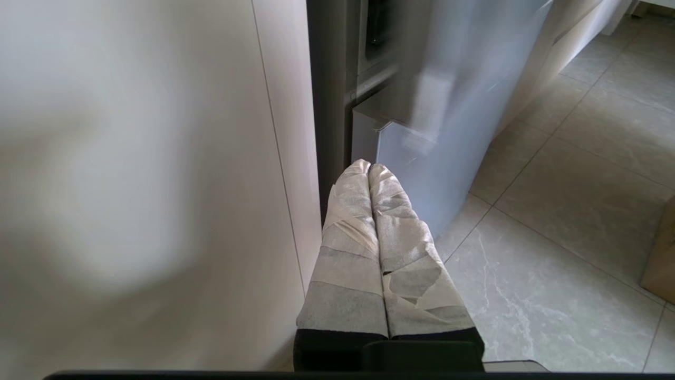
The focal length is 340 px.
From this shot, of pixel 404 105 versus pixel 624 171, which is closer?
pixel 404 105

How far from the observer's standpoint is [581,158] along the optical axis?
1529 millimetres

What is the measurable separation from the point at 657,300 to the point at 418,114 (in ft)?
3.976

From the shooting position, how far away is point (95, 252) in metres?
0.327

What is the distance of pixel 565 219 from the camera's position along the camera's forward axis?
1329 mm

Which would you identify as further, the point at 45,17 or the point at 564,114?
the point at 564,114

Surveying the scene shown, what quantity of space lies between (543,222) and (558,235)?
65 mm

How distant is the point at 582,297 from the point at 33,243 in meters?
1.400

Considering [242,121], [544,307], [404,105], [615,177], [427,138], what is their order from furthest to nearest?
[615,177] → [544,307] → [427,138] → [404,105] → [242,121]

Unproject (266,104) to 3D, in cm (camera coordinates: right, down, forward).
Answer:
(-8.2, -9.6, 38.4)

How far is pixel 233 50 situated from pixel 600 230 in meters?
1.496

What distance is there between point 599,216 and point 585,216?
57 mm

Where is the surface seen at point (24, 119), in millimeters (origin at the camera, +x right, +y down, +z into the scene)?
(-213, -47, 231)

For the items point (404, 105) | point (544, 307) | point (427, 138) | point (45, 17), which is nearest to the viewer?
point (45, 17)

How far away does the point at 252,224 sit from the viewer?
1.616ft

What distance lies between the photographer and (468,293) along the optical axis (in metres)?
1.140

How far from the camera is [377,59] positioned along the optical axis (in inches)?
18.13

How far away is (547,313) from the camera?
110.2cm

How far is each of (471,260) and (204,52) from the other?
114.9cm

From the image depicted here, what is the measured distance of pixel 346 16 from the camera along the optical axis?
37.8 cm

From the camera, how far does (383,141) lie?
468 millimetres

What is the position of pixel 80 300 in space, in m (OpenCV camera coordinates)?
(-0.262, 0.112, 0.344)
